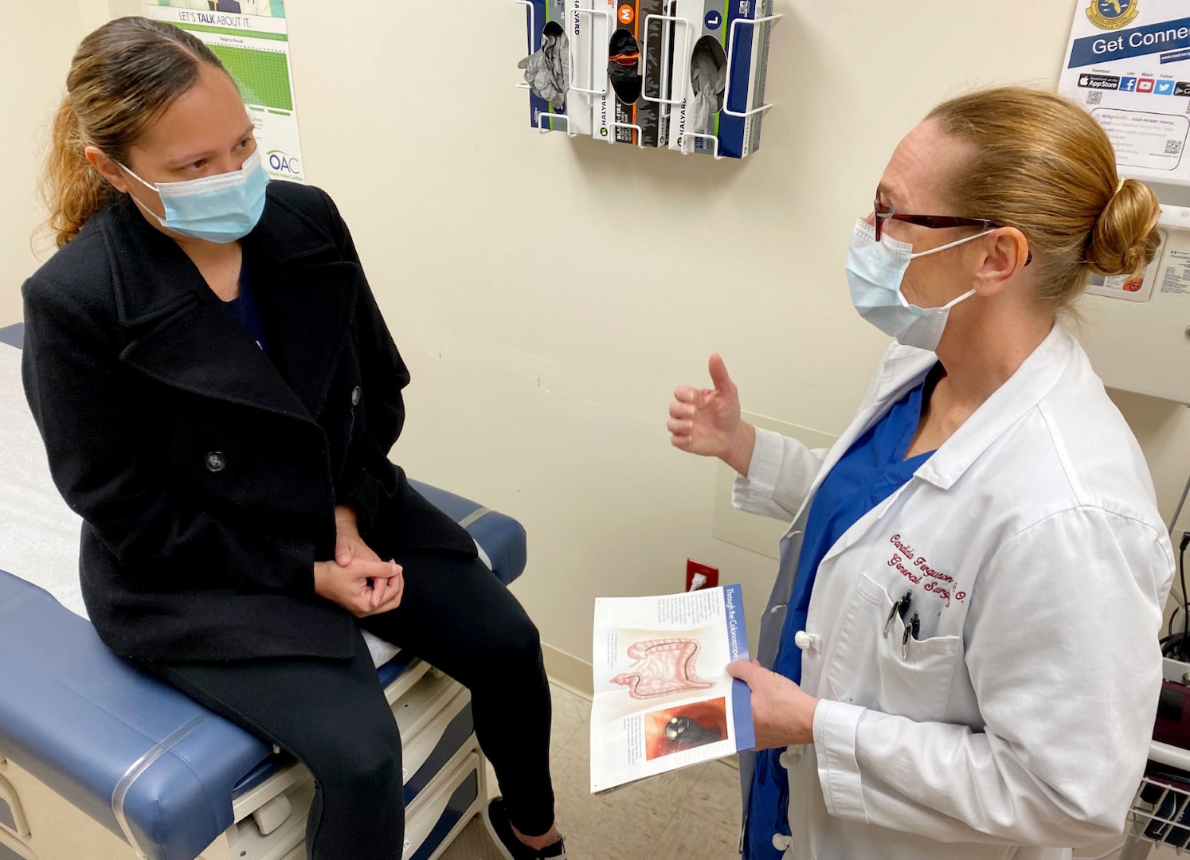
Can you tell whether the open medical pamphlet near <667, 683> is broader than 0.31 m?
No.
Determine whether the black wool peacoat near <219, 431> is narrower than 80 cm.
Yes.
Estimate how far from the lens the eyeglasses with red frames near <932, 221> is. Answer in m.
Approximately 1.250 m.
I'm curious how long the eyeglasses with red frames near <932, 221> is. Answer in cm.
Approximately 16.3 cm.
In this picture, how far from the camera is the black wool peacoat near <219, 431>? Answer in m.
Approximately 1.410 m.
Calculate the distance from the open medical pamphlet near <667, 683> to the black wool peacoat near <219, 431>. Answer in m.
Approximately 0.577 m.
